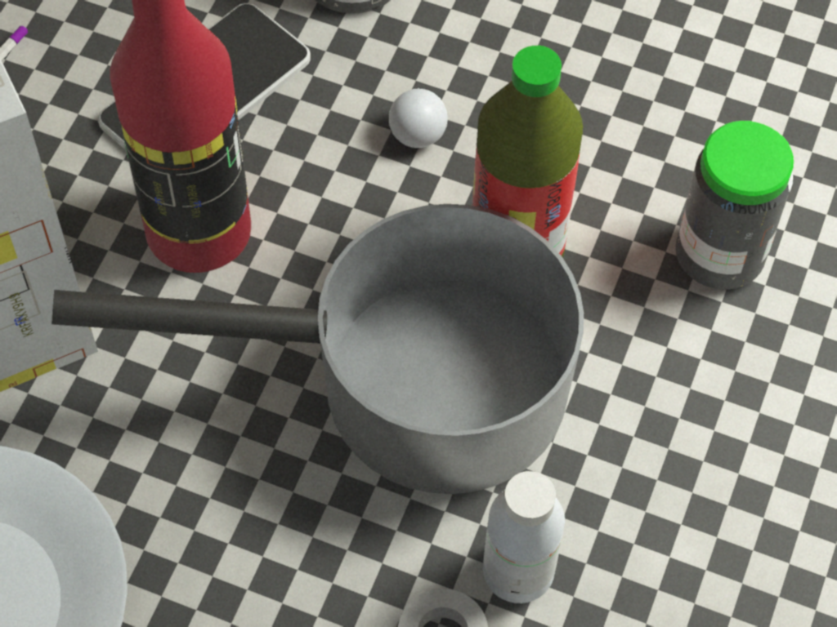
**Looking at this photo, what's the depth of the bottle at pixel <530, 148>?**
Estimated at 1.15 m.

**How far off is the jar at pixel <734, 204> from whoever took this picture?**
1.20 m.

**How far back from the lens is the ball at pixel <418, 117>?**
Approximately 1.31 m.

**From where the camera is, is the spot at <152, 303> the more distant one compared to the spot at <660, 105>? (yes/no)**
no

**Looking at this photo, what's the depth of the spot at <22, 201>?**
1.08 m.

